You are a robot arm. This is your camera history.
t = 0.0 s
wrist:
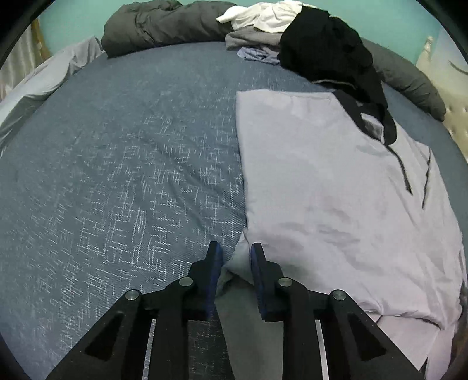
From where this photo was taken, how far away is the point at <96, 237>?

Roughly 13.0 centimetres.

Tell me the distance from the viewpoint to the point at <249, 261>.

Approximately 12.6 centimetres.

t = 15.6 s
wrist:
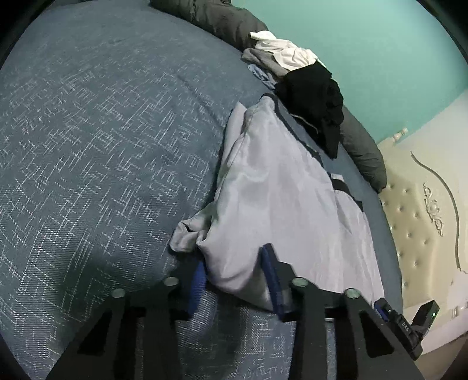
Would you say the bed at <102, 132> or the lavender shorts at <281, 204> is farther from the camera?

That's the lavender shorts.

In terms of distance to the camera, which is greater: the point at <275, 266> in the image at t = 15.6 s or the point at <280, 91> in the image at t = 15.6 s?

That would be the point at <280, 91> in the image at t = 15.6 s.

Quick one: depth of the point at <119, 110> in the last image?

12.8 centimetres from the camera.

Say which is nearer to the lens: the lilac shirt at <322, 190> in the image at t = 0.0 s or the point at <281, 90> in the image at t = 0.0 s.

That would be the lilac shirt at <322, 190> in the image at t = 0.0 s.

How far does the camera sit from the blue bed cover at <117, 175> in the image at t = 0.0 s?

Approximately 16.5 centimetres.

